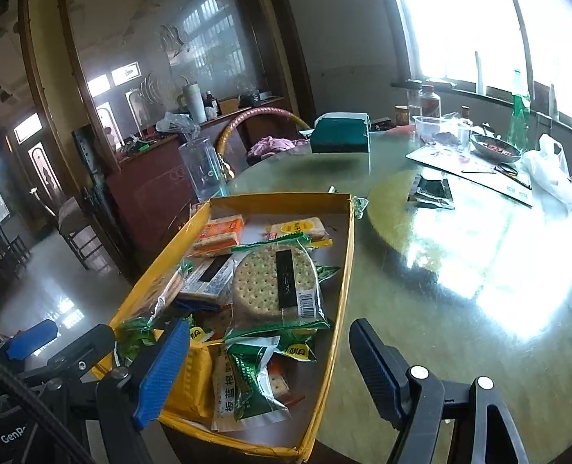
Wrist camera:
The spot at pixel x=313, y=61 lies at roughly 1.59 m from the camera.
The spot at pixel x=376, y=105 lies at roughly 1.57 m from the camera.
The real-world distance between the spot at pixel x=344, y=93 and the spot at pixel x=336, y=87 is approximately 0.08 m.
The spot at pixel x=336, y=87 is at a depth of 1.67 m.
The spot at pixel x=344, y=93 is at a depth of 1.66 m.
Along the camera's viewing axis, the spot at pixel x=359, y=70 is 1.50 m out.
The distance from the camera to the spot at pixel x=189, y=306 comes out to 0.23 m.
